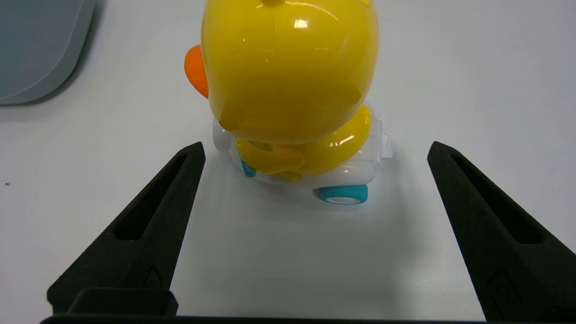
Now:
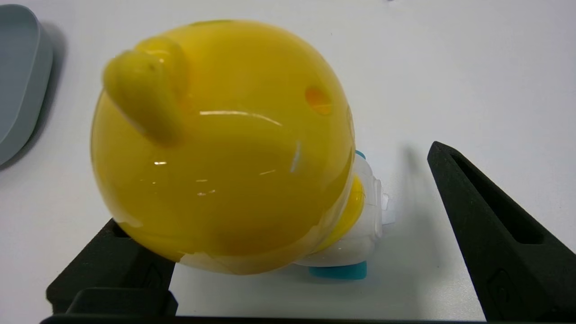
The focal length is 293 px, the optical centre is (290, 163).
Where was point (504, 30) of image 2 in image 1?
[498, 19]
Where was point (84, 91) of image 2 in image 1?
[121, 39]
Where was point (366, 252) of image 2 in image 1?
[367, 175]
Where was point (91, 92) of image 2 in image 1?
[128, 40]
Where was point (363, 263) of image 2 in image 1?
[364, 185]
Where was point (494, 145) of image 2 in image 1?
[479, 110]
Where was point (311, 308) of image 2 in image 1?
[314, 229]
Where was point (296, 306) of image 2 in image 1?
[301, 227]
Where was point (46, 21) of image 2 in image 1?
out of view
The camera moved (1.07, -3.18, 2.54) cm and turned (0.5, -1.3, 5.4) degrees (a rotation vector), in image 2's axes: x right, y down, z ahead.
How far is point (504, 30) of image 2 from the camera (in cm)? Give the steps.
Match in image 1: (498, 19)
Lens distortion: small
Without the rotation = (498, 19) rotated by (-0.5, 1.3, -5.4) degrees = (493, 0)
Shift in y = 0 - 30 = -30 px
Pixels from centre = 0 - 163 = -163 px
Depth = (focal length × move down - pixels from centre × move ahead) / shift = (293 × (-3.18) - (-163) × 2.54) / (-30) = (-931.74 - (-414.02)) / (-30) = -517.72 / (-30) = 17.3 cm
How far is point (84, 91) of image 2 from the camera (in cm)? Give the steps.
Match in image 1: (121, 39)
Lens distortion: small
Without the rotation = (121, 39) rotated by (-0.5, 1.3, -5.4) degrees = (120, 59)
Shift in x = 120 - 84 = 36 px
Pixels from centre = 120 - 290 = -170 px
Depth = (focal length × move right - pixels from centre × move ahead) / shift = (293 × 1.07 - (-170) × 2.54) / 36 = (313.51 - (-431.8)) / 36 = 745.31 / 36 = 20.7 cm
